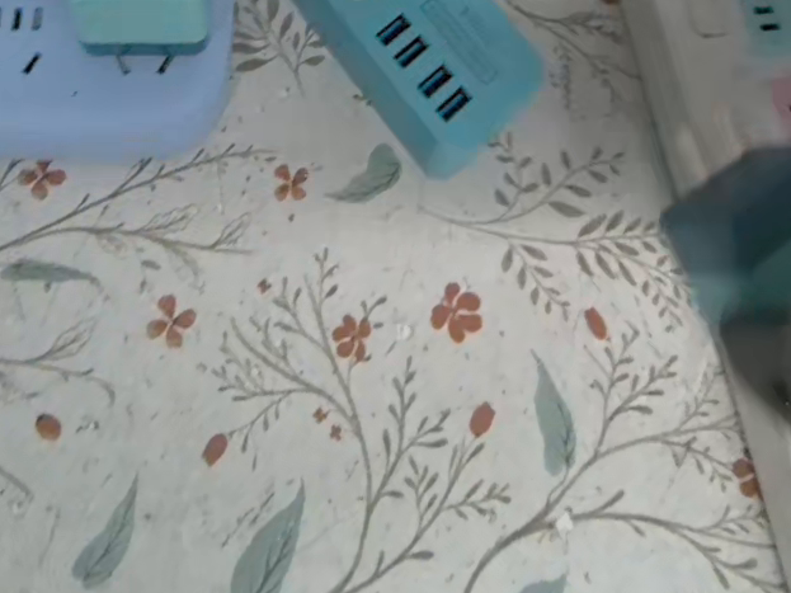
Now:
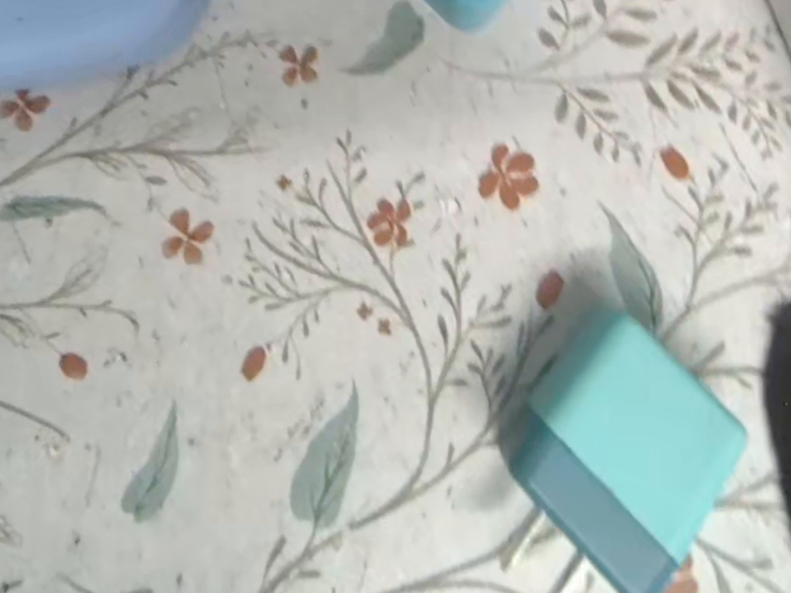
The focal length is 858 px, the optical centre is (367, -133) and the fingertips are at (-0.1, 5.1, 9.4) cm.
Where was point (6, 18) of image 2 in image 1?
[62, 90]
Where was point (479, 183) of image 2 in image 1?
[432, 314]
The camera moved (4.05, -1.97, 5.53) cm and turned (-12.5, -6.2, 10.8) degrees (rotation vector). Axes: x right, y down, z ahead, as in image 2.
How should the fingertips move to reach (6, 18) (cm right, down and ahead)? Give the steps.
Match in image 1: (62, 90)
Lens distortion: small
Corrected for the turn = (62, 90) rotated by (12.5, 6.2, -10.8) degrees = (199, -64)
Disparity in x = 199 - 6 = 193 px
Pixels from centre = 199 - 367 = -168 px
Depth = (focal length × move right - pixels from centre × move ahead) / disparity = (858 × 4.05 - (-168) × 5.53) / 193 = (3474.9 - (-929.04)) / 193 = 4403.94 / 193 = 22.8 cm
Right of the camera ≈ -9.6 cm
Down from the camera ≈ 3.7 cm
From the fingertips = (right, down, depth) - fingertips = (-9.6, 3.7, 22.8) - (-0.1, 5.1, 9.4) = (-9.5, -1.4, 13.4) cm
Would closing now pinch that exact spot? no
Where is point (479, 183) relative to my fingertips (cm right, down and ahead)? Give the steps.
Match in image 1: (432, 314)
Lens distortion: small, but non-square pixels can throw off triangulation
Depth ≈ 24.8 cm
Right of the camera ≈ 3.2 cm
Down from the camera ≈ 8.5 cm
From the fingertips = (right, down, depth) - fingertips = (3.2, 8.5, 24.8) - (-0.1, 5.1, 9.4) = (3.3, 3.4, 15.4) cm
Would closing now pinch that exact spot? no
